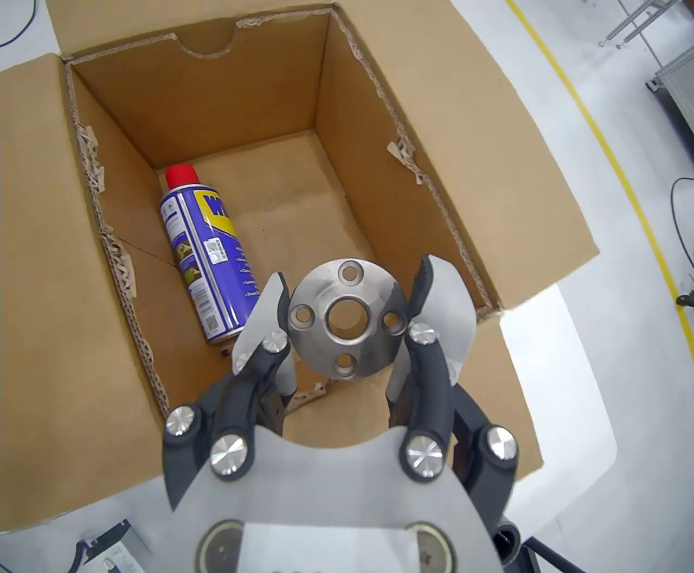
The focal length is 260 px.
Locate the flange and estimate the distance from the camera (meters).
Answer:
(368,348), 0.107 meters

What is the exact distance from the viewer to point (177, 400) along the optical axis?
158 millimetres

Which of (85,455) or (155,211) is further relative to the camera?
(155,211)

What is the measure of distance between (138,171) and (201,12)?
0.154 metres

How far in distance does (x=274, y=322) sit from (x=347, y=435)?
4.22 inches

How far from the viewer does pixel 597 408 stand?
375mm

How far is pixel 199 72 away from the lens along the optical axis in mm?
225

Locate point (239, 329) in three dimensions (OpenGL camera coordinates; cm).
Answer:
(-9.7, -4.8, -24.3)

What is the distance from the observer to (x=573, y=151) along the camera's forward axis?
57.84 inches

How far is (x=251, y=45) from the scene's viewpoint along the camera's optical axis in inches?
8.75

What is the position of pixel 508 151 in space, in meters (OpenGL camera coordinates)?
(0.143, 0.108, -0.212)

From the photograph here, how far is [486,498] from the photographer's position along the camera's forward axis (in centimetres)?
5.8

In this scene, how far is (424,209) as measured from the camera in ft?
0.725

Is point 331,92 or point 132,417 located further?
point 331,92

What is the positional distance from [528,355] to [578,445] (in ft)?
0.536

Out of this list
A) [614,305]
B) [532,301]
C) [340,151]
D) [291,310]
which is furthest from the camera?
[614,305]

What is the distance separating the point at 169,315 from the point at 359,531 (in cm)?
20.7

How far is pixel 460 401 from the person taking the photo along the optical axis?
0.080 m
